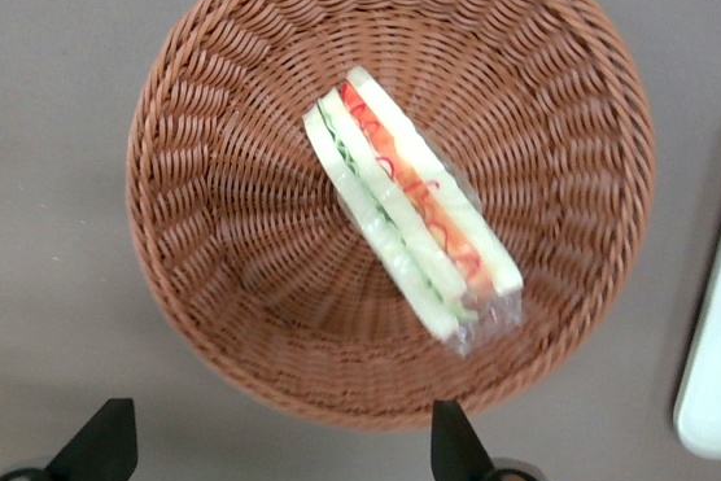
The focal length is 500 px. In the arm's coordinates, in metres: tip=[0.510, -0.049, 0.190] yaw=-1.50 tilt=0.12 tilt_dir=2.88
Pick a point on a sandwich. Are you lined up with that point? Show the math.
Sandwich: pixel (411, 201)
Where the gripper would land: (315, 252)
Error right in the image ≈ 0.051 m
Error up in the image ≈ 0.050 m
Image right, in the arm's axes = (cos(yaw), sin(yaw)) = (cos(-1.50), sin(-1.50)) = (0.071, -0.997)
Image up, in the arm's axes = (-sin(yaw), cos(yaw)) = (0.997, 0.071)
Move = error right · image right + error up · image up = 0.051 · (0.071, -0.997) + 0.050 · (0.997, 0.071) = (0.053, -0.047) m
New position = tip + move = (0.510, -0.049) + (0.053, -0.047) = (0.563, -0.096) m
Length of the move = √(0.053² + (-0.047)²) = 0.071 m
Lined up (within 0.02 m)? 0.071 ≥ 0.02, so no
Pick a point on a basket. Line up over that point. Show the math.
Basket: pixel (205, 188)
Where the gripper would land: (315, 252)
Error right in the image ≈ -0.070 m
Error up in the image ≈ 0.043 m
Image right, in the arm's axes = (cos(yaw), sin(yaw)) = (cos(-1.50), sin(-1.50)) = (0.071, -0.997)
Image up, in the arm's axes = (-sin(yaw), cos(yaw)) = (0.997, 0.071)
Move = error right · image right + error up · image up = -0.070 · (0.071, -0.997) + 0.043 · (0.997, 0.071) = (0.038, 0.073) m
New position = tip + move = (0.510, -0.049) + (0.038, 0.073) = (0.548, 0.024) m
Length of the move = √(0.038² + 0.073²) = 0.082 m
Lined up before moving (within 0.02 m)? 0.082 ≥ 0.02, so no
